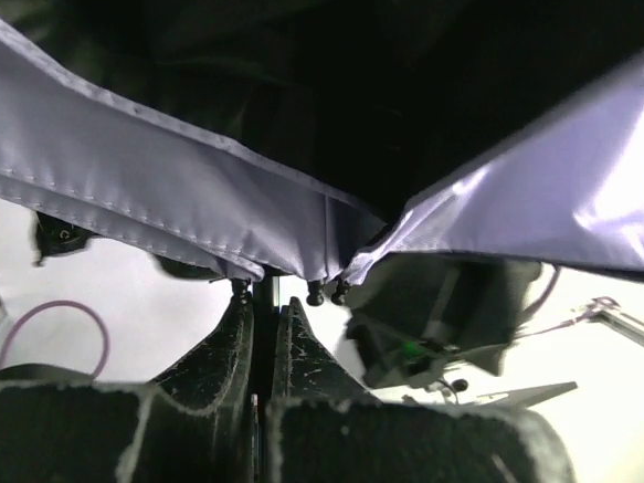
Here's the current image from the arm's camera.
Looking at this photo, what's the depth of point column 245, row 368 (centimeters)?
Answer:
About 8.8 cm.
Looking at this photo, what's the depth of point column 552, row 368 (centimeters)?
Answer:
About 78.9 cm.
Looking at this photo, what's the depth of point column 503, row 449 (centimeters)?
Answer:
About 3.2 cm.
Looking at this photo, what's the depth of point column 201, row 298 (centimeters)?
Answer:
About 66.0 cm.
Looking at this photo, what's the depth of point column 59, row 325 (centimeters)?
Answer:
About 61.6 cm.
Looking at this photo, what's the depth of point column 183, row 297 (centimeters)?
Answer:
About 65.2 cm.
